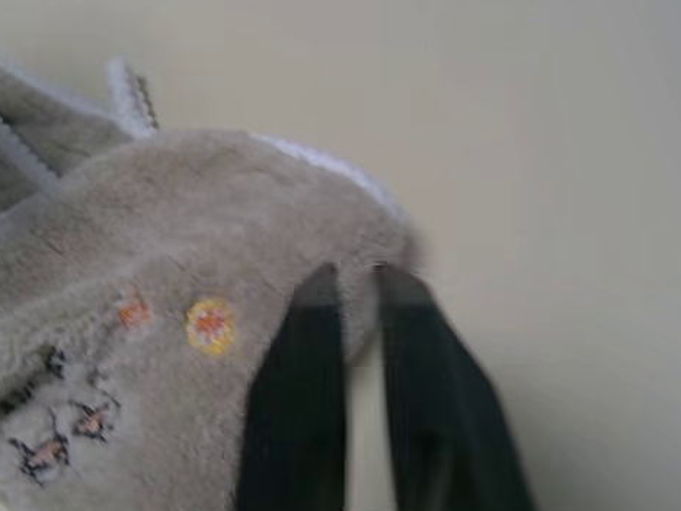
What's the range from the camera to the surface at x=661, y=465?
(A) 95 mm
(B) 408 mm
(C) 197 mm
(C)
Along the viewing direction, how far away is the surface at x=189, y=172?
(A) 276 mm
(B) 196 mm
(B)
How far from the camera would you say the surface at x=559, y=287 is?
(A) 147 mm
(B) 215 mm
(B)
